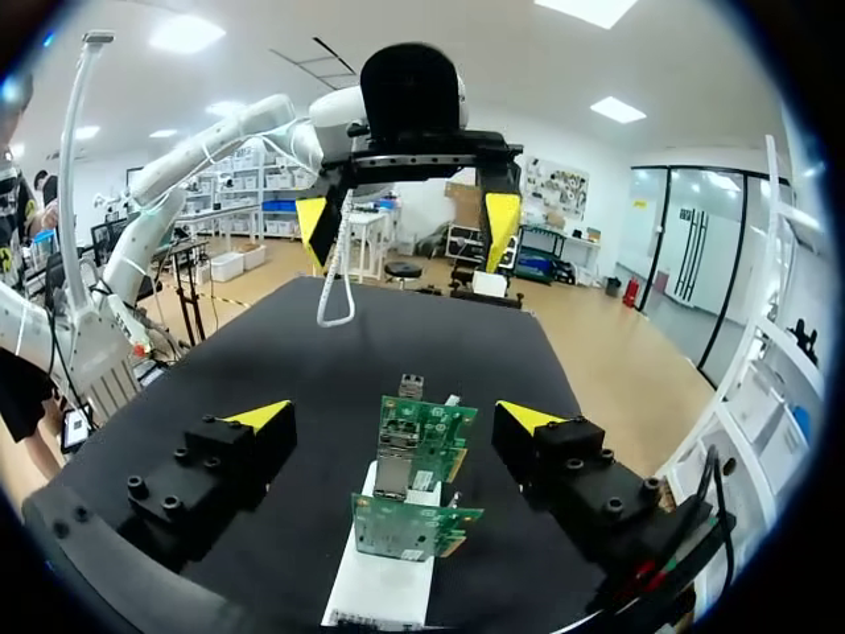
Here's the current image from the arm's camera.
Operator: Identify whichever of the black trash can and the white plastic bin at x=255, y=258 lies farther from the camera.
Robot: the black trash can
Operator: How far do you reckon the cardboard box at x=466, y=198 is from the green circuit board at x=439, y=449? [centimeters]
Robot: around 389.9cm
